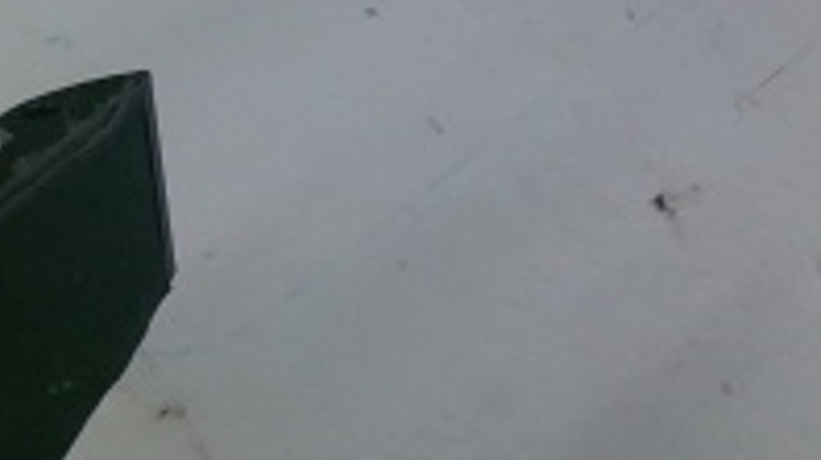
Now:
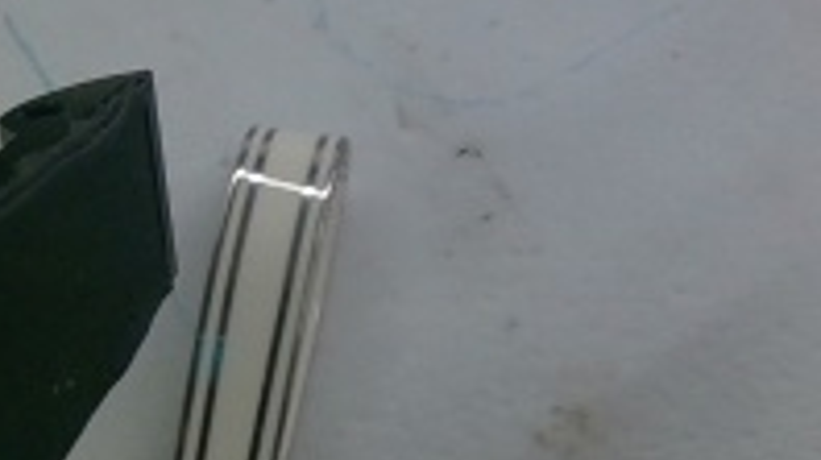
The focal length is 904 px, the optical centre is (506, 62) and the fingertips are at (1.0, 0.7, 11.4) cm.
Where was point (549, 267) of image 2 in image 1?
out of view
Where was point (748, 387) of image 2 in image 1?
out of view
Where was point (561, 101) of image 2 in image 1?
[275, 337]
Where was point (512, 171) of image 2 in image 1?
[215, 429]
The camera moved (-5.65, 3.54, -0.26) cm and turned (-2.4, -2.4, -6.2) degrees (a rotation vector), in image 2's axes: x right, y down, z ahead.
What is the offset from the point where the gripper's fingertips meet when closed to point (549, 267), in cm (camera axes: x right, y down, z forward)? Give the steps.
In image 1: out of view, so can't triangulate
Depth by eye ≈ 17.0 cm
Right of the camera = (x − centre x) × depth ÷ focal length = (549 − 506) × 17.0 ÷ 904 = 0.8 cm
Down from the camera = (y − centre y) × depth ÷ focal length = (267 − 62) × 17.0 ÷ 904 = 3.9 cm
From the fingertips = (right, down, depth) − fingertips = (0.8, 3.9, 17.0) − (1.0, 0.7, 11.4) = (-0.2, 3.2, 5.6) cm
Between the fingers? no
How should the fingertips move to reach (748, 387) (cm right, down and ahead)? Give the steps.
In image 1: out of view, so can't triangulate
Depth by eye ≈ 16.2 cm
Right of the camera = (x − centre x) × depth ÷ focal length = (748 − 506) × 16.2 ÷ 904 = 4.3 cm
Down from the camera = (y − centre y) × depth ÷ focal length = (387 − 62) × 16.2 ÷ 904 = 5.8 cm
From the fingertips = (right, down, depth) − fingertips = (4.3, 5.8, 16.2) − (1.0, 0.7, 11.4) = (3.3, 5.1, 4.8) cm
Between the fingers? no
